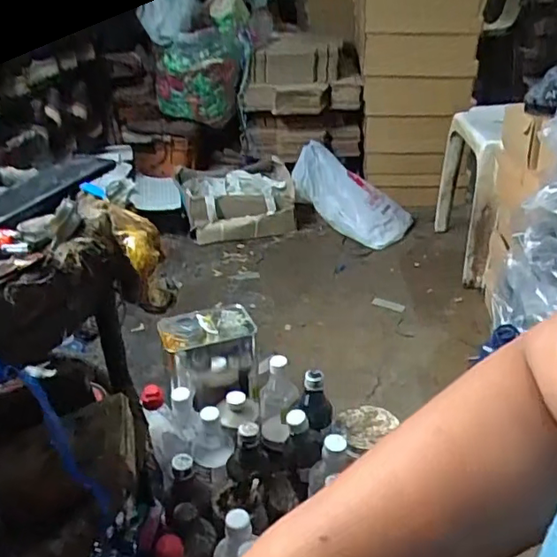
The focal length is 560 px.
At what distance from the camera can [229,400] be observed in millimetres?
903

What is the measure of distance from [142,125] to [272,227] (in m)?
0.55

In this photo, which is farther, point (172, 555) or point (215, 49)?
point (215, 49)

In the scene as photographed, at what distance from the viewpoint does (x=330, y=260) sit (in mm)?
1652

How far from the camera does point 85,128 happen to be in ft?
5.45

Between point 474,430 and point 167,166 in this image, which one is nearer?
point 474,430

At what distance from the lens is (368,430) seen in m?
0.94

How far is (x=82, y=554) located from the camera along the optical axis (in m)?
0.56

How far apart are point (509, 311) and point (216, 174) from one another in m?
1.09

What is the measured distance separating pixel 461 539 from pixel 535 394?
81mm

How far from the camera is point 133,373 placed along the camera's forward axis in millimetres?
1217

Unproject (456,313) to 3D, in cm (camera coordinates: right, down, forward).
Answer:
(43.6, 8.5, 138.0)

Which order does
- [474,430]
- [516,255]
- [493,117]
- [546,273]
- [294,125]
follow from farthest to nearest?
[294,125] → [493,117] → [516,255] → [546,273] → [474,430]

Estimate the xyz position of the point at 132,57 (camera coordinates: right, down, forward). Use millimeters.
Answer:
(-452, -682, 1743)

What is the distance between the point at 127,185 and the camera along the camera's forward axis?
1.68 meters

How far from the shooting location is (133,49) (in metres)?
1.74

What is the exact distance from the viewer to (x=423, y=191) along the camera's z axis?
6.324 ft

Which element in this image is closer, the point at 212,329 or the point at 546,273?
the point at 546,273

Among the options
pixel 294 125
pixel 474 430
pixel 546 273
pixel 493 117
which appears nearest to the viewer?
pixel 474 430

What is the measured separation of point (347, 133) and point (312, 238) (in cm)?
35.7

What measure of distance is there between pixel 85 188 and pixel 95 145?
47.96 inches

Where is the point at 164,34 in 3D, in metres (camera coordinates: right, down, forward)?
(-0.343, -0.732, 1.690)

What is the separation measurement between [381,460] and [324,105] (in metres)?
1.56
